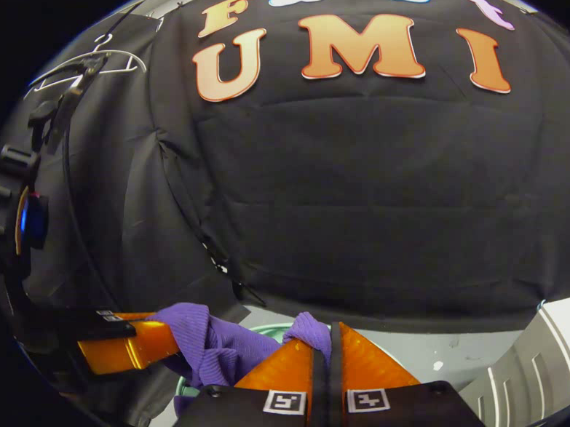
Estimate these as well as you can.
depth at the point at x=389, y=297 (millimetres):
842
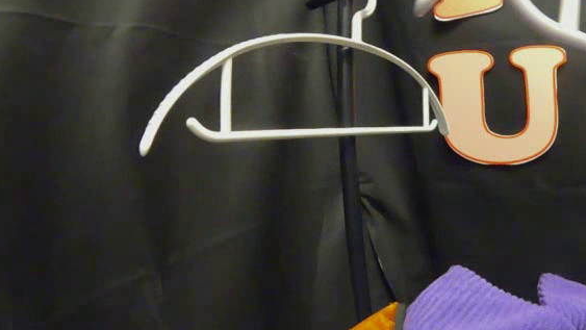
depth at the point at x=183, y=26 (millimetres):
458
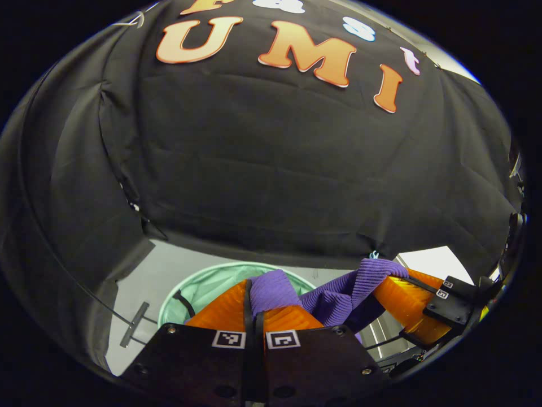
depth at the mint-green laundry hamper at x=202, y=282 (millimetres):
328
